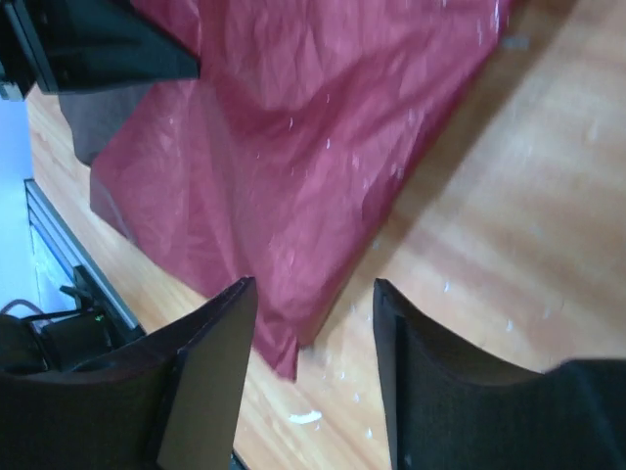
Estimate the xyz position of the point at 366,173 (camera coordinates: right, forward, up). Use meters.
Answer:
(0.024, 0.190, 0.028)

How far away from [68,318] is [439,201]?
460mm

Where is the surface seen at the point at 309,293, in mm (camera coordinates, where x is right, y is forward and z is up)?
(-2, 228, -31)

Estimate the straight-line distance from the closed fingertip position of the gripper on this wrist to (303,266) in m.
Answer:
0.078

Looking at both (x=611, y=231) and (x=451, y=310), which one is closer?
(x=611, y=231)

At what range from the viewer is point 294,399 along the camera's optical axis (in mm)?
282

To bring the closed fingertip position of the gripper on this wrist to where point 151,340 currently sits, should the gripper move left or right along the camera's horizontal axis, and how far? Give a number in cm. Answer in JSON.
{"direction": "left", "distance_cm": 3.4}

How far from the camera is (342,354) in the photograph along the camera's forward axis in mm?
239

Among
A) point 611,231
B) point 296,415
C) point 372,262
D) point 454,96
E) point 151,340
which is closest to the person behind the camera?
point 151,340

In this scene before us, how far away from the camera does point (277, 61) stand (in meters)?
0.218

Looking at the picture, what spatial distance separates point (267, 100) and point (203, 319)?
0.159 m

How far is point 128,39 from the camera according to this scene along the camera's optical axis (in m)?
0.241

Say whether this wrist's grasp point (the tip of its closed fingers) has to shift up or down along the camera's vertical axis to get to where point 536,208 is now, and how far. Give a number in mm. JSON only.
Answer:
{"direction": "up", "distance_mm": 28}

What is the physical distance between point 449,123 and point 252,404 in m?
0.255

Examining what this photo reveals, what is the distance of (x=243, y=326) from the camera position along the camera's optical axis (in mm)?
108

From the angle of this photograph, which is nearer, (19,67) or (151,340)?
(151,340)

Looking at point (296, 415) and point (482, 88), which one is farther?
point (296, 415)

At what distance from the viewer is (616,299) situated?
0.449ft

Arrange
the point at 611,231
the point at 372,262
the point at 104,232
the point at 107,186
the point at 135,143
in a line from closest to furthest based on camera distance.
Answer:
the point at 611,231, the point at 372,262, the point at 135,143, the point at 107,186, the point at 104,232

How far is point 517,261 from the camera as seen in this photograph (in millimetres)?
158

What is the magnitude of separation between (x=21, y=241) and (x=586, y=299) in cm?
80.0

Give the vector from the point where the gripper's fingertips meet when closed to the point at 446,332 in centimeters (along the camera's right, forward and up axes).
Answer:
(3.1, -5.3, -0.4)

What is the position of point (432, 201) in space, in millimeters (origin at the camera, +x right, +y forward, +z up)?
(51, 178, 14)

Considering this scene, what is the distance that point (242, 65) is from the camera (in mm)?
241

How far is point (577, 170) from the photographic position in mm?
137

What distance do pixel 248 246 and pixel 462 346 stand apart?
7.42 inches
